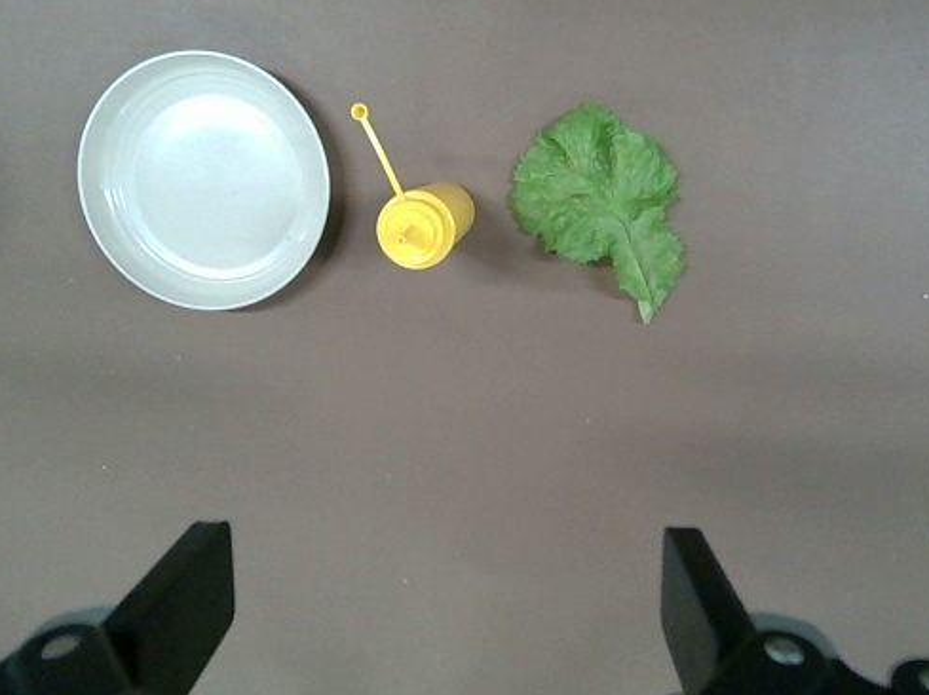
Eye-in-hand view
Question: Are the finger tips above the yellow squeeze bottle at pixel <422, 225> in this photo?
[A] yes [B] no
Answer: [B]

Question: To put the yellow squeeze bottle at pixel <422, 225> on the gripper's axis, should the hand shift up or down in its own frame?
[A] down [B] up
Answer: [B]

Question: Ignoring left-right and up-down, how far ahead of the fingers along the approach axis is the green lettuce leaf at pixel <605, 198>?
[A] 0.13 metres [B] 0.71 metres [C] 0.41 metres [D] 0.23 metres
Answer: [C]

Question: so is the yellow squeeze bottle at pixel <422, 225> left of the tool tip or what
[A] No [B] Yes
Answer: [B]

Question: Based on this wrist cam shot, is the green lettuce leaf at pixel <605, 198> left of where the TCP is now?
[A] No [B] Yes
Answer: [A]

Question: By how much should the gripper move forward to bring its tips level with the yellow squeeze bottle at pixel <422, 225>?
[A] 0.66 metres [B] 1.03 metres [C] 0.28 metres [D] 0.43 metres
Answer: [C]

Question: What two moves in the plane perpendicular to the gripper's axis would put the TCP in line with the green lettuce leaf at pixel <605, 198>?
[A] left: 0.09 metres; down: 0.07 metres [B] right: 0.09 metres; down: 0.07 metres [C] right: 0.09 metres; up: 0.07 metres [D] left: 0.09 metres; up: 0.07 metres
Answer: [C]

